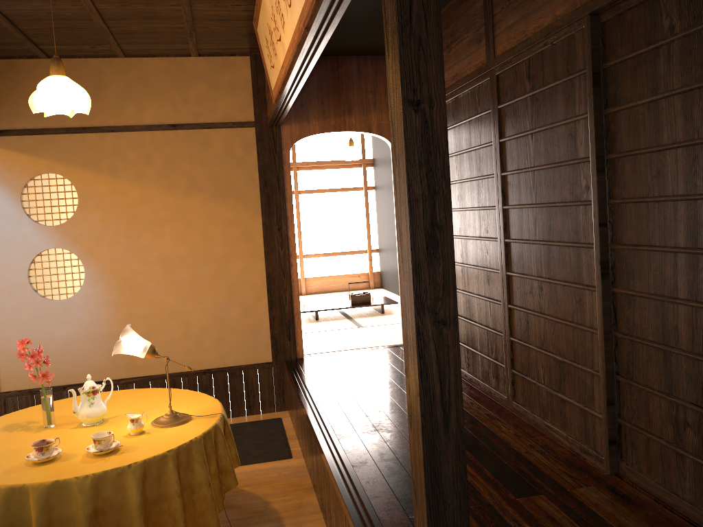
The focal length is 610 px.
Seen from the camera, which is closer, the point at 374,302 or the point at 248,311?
the point at 248,311

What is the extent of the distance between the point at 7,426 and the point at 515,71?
128 inches

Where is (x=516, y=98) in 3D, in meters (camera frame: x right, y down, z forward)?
(0.88, -0.79, 3.26)

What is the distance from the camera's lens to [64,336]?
16.0 ft

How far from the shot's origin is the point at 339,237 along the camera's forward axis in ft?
45.6

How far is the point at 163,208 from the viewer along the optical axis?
500 cm

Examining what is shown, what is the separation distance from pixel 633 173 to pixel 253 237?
11.0 ft

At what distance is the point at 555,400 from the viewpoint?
3.13 m

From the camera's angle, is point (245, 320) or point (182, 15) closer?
point (182, 15)

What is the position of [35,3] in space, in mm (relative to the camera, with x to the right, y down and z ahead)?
(-1892, -1454, 3643)

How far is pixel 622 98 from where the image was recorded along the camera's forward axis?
98.6 inches

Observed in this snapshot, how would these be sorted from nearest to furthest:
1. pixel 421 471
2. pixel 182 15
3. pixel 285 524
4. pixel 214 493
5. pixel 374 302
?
pixel 421 471 → pixel 214 493 → pixel 285 524 → pixel 182 15 → pixel 374 302

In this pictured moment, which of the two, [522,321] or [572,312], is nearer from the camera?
[572,312]

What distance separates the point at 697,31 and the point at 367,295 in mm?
5659

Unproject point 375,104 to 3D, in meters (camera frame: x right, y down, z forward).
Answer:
(0.21, -1.24, 5.32)

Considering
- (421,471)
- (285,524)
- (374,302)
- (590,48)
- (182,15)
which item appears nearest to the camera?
(421,471)

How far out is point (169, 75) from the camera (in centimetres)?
497

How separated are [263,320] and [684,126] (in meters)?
3.75

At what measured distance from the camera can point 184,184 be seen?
5.02 m

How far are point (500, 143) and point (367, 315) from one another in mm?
4033

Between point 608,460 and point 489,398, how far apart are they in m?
1.20

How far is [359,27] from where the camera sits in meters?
4.48

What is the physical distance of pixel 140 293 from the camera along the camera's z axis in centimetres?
499
